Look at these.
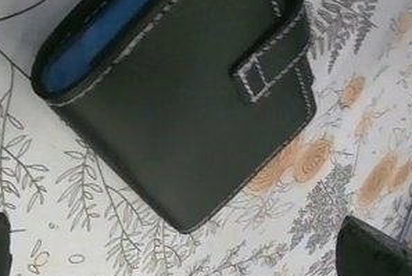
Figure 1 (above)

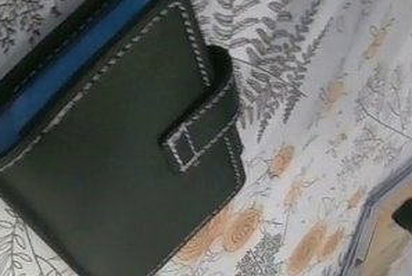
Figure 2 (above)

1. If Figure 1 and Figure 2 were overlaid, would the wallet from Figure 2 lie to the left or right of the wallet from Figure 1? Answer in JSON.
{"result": "left"}
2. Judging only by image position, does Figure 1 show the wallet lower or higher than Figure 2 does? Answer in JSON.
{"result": "higher"}
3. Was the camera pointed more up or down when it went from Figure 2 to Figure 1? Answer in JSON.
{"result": "down"}
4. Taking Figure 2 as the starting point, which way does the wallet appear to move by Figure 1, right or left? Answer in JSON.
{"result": "right"}
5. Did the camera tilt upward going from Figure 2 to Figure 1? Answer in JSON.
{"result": "no"}
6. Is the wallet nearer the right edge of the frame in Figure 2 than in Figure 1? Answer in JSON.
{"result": "no"}
